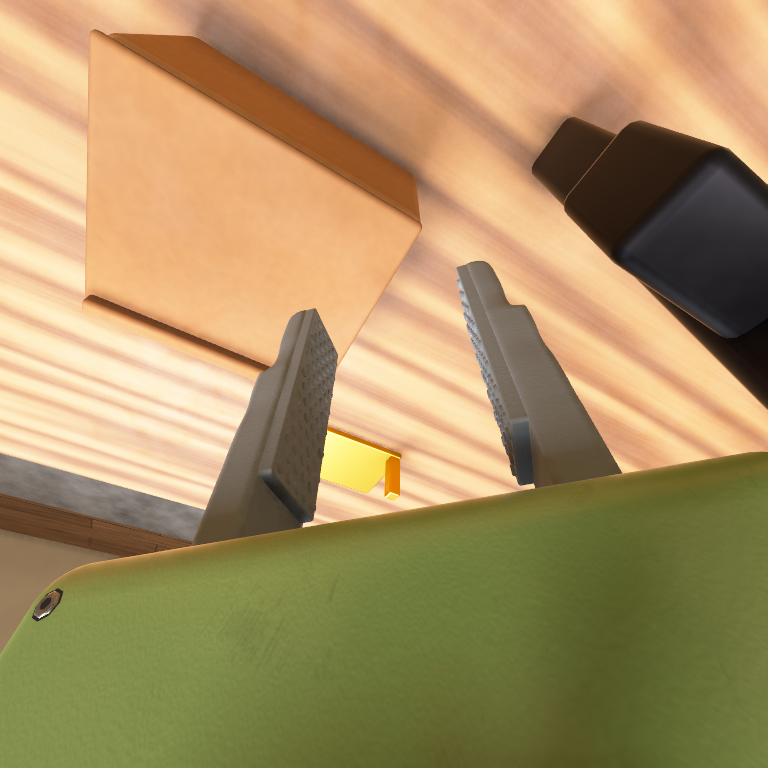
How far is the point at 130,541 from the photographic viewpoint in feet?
7.67

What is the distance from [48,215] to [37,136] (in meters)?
0.05

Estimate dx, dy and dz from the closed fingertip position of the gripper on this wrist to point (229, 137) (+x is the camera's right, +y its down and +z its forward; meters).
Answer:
(-0.068, -0.072, 0.017)

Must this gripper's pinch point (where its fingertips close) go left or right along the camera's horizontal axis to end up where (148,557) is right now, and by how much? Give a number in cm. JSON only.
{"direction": "left", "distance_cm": 3.9}

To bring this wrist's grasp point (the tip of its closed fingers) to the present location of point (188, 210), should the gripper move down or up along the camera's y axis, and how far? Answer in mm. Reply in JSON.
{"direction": "up", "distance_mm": 51}

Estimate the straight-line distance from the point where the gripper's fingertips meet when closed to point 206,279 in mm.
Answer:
118

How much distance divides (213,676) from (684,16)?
32.5 centimetres

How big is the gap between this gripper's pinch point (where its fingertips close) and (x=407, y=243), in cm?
5.9

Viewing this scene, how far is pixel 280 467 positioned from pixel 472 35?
0.826 feet

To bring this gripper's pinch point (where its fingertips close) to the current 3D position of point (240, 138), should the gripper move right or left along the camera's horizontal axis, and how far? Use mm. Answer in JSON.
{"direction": "left", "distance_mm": 63}

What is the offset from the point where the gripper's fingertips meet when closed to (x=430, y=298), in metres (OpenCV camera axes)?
(0.035, -0.039, 0.170)

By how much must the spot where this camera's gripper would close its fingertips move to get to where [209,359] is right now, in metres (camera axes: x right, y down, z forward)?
(-0.109, 0.016, 0.087)

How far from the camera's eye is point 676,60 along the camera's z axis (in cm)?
21.0

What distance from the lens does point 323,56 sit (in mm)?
215

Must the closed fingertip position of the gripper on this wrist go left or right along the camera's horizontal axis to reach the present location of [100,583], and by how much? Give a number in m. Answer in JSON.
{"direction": "left", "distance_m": 0.044}

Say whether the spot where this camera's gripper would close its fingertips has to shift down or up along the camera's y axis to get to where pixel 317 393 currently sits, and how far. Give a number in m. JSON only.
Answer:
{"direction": "down", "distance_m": 0.034}

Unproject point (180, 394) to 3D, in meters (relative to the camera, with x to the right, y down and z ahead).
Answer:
(-0.213, 0.011, 0.398)

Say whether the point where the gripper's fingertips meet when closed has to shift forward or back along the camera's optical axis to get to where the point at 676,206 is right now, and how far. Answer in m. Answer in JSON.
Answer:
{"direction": "back", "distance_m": 0.067}

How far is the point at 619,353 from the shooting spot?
343 mm

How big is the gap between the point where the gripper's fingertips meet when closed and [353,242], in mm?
62
